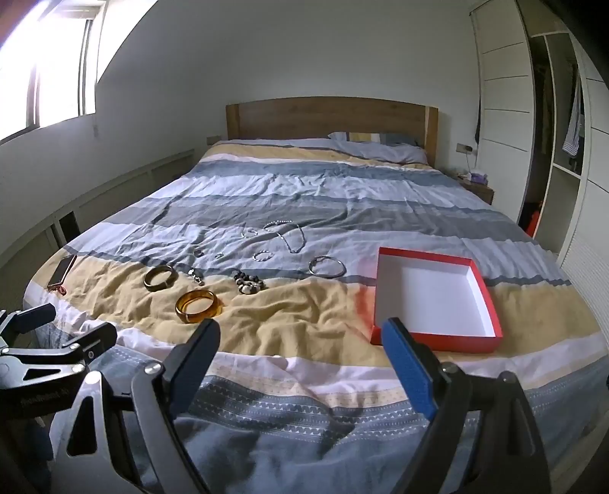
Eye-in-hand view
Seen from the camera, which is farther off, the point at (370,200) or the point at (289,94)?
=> The point at (289,94).
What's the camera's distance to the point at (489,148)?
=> Around 1.37 m.
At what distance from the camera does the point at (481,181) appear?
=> Around 1.48 m.
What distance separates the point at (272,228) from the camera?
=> Around 0.58 m.
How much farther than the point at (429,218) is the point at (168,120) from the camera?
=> Around 0.93 m.
